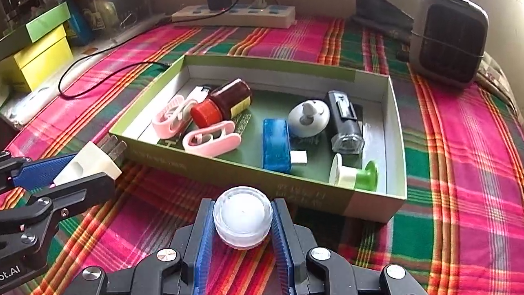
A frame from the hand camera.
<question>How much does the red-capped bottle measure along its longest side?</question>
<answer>6.2 centimetres</answer>
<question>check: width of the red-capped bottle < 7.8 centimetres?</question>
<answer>yes</answer>
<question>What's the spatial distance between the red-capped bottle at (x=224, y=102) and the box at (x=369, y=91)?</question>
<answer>15.4 centimetres</answer>
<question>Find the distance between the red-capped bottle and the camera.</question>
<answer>22.4 centimetres</answer>
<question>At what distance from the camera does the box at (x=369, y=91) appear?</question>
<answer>23.9 centimetres</answer>
